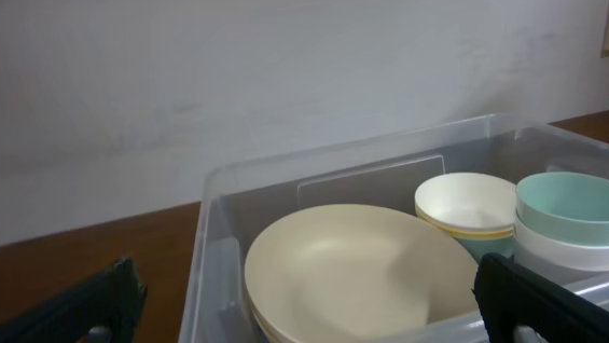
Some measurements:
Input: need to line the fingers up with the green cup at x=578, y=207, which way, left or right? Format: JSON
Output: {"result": "right"}
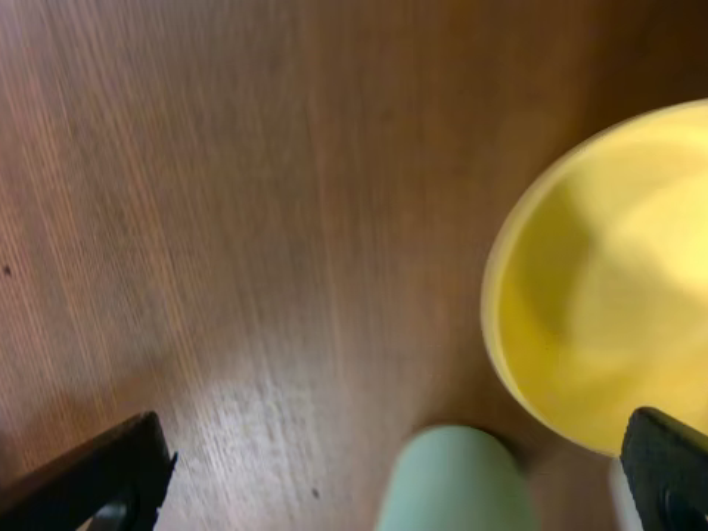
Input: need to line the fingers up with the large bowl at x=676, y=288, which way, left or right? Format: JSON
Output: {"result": "right"}
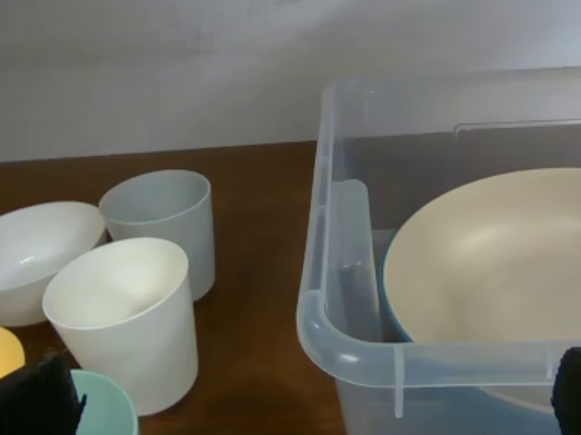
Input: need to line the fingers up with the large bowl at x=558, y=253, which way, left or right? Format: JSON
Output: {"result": "right"}
